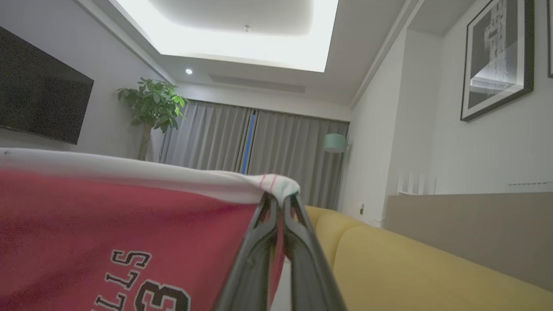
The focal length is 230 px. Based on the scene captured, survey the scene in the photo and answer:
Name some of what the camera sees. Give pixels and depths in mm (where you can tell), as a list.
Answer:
- yellow sofa [421,272]: 501 mm
- garment [97,222]

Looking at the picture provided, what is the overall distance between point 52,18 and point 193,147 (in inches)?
85.36

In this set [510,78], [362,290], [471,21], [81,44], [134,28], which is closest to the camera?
[362,290]

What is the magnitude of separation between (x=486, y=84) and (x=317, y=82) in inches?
88.23

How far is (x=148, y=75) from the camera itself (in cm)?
333.9

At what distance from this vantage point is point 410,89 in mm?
1645

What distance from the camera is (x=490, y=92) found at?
1.07 meters

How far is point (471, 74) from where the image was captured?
4.084ft

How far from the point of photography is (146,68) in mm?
3289

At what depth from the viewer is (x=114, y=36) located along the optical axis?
8.911ft

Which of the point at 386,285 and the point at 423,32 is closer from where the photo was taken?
the point at 386,285

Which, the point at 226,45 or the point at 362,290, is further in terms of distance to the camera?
the point at 226,45

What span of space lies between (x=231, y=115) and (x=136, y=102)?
1375mm

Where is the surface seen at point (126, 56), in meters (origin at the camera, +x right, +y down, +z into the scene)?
(-1.880, -1.245, 2.937)

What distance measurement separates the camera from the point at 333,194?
3442 millimetres

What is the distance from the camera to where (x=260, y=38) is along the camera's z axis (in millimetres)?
2675

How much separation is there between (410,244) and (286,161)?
2903mm

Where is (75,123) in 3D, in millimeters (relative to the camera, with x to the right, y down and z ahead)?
(-2013, -318, 2270)
